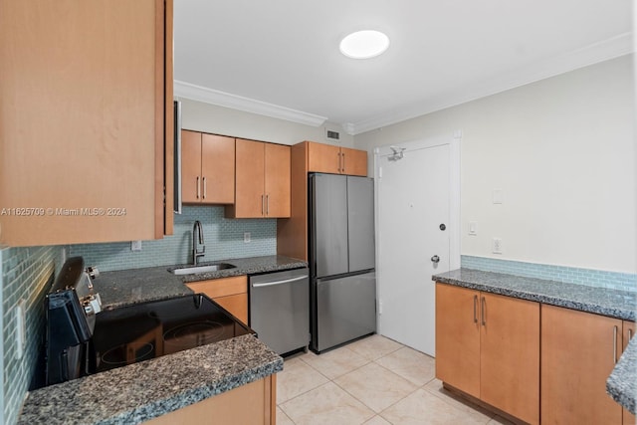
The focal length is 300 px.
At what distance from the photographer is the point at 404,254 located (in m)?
3.21

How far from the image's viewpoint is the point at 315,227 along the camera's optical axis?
9.90 ft

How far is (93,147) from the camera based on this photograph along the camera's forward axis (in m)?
0.71

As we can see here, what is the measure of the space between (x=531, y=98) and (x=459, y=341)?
6.33ft

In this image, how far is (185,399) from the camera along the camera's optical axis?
2.75 ft

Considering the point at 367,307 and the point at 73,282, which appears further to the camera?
the point at 367,307

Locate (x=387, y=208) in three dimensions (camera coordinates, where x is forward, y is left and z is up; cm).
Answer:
(339, -77, 4)

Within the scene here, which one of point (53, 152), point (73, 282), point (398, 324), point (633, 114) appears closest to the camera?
point (53, 152)

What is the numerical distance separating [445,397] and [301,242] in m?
1.78

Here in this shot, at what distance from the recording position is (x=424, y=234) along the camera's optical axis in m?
3.04

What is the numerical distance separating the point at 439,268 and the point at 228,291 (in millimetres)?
1935

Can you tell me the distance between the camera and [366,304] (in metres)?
3.42

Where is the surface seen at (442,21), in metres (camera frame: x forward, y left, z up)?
(1.75, -0.71, 1.09)

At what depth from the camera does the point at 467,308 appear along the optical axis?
86.7 inches

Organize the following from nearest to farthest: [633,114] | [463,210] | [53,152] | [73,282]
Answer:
[53,152]
[73,282]
[633,114]
[463,210]

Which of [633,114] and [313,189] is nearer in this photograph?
[633,114]

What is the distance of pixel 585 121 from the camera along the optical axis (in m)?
2.08

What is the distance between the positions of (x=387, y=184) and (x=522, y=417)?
2242mm

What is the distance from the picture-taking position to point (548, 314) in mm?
1815

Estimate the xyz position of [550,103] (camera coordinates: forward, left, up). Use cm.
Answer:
(224, -171, 80)

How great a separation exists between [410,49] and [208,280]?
224 cm

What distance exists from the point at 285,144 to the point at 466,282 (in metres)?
2.20

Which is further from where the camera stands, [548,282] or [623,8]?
[548,282]
